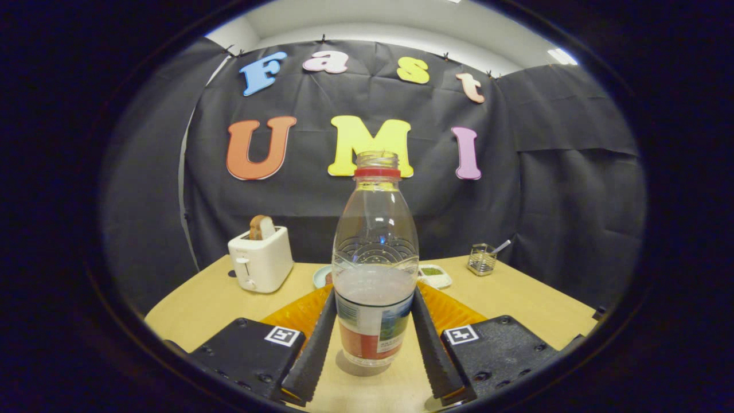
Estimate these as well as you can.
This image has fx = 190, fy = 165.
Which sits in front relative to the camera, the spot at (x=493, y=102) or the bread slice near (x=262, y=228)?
the bread slice near (x=262, y=228)
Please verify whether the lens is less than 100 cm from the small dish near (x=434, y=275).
yes
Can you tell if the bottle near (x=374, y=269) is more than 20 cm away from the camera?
no
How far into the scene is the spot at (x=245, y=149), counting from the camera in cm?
58.9 cm
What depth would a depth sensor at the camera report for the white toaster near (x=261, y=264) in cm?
37.6 cm
